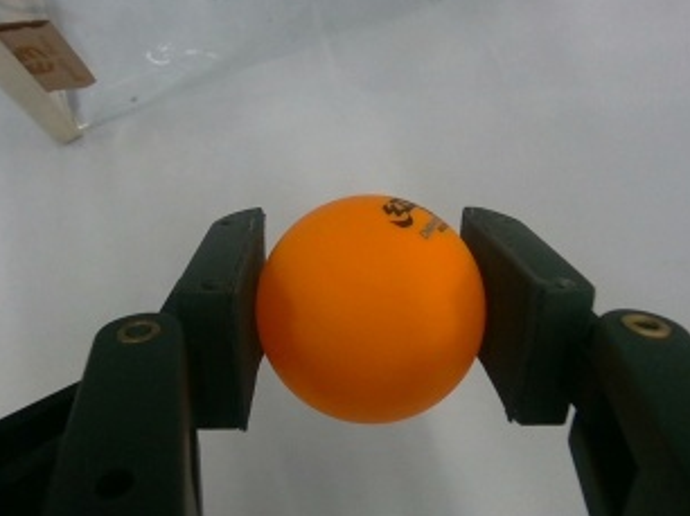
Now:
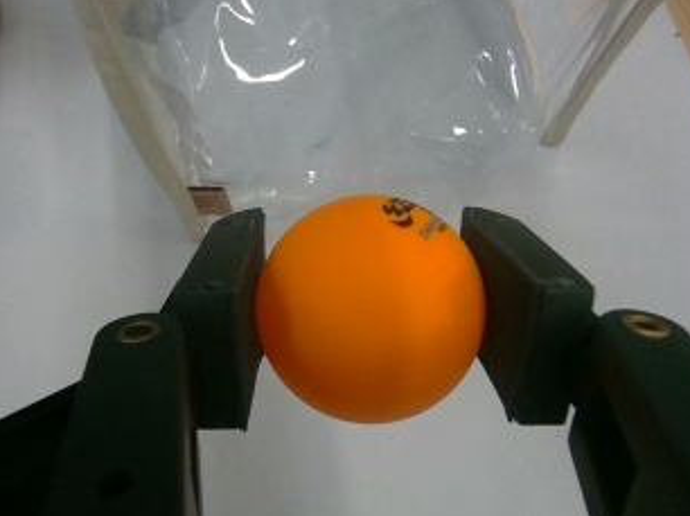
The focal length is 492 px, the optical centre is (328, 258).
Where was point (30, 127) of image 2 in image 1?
out of view
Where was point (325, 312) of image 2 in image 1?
moved
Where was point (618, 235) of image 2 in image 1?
[688, 53]
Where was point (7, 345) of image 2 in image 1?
out of view
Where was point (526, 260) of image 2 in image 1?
on the gripper
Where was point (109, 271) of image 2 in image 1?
out of view
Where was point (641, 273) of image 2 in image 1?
out of view
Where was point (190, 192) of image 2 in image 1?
out of view
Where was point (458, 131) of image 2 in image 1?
out of view
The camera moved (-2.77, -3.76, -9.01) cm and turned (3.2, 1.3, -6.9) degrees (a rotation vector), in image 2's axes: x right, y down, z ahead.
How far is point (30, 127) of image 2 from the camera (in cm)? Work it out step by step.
Match in image 1: out of view, so can't triangulate
Depth by eye ≈ 31.2 cm
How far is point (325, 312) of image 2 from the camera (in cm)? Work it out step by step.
Match in image 1: it moved, so can't triangulate
Depth by eye ≈ 8.2 cm
